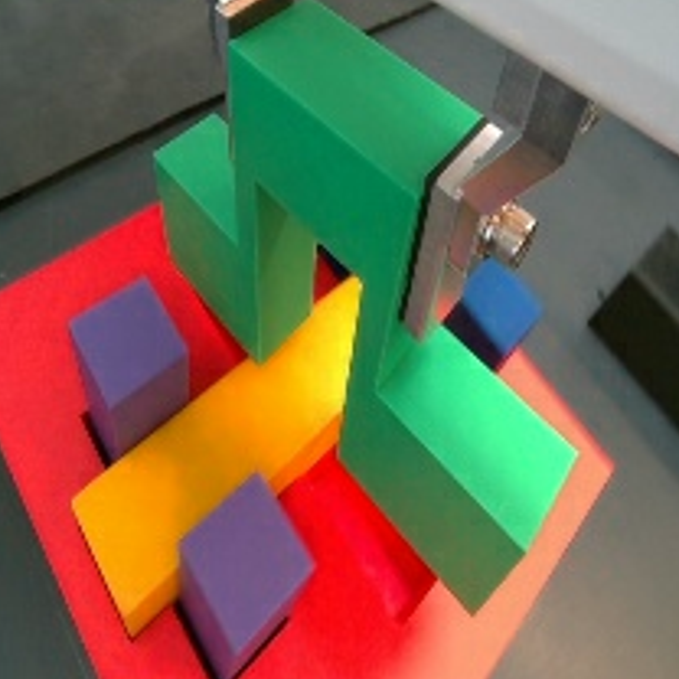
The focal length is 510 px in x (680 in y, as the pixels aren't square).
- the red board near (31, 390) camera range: 20.9 cm
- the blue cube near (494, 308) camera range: 22.0 cm
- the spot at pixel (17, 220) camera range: 30.5 cm
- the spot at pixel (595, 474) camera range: 26.5 cm
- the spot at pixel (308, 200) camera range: 13.5 cm
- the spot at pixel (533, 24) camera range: 6.7 cm
